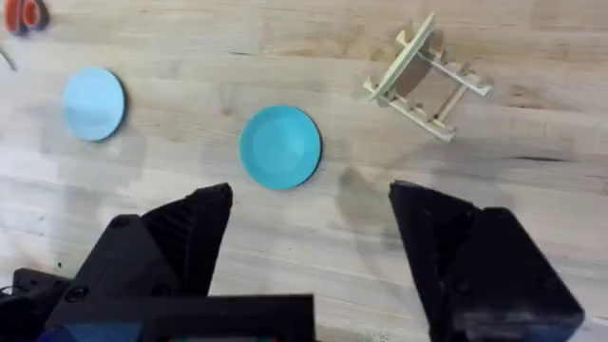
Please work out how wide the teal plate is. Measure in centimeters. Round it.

I'd estimate 12 centimetres.

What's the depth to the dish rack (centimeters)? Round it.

Looks like 43 centimetres.

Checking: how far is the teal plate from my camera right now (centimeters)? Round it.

Somewhere near 48 centimetres.

